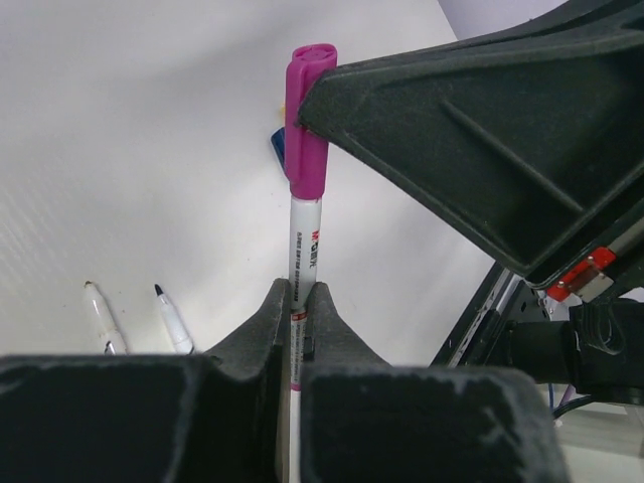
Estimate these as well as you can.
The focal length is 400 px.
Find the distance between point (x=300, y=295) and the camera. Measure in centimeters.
13.0 centimeters or so.
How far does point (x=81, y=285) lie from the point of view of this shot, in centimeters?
I'd say 20.4 centimeters.
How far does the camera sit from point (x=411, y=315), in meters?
The camera is 0.355 meters from point (x=411, y=315).
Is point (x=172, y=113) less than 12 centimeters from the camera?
no
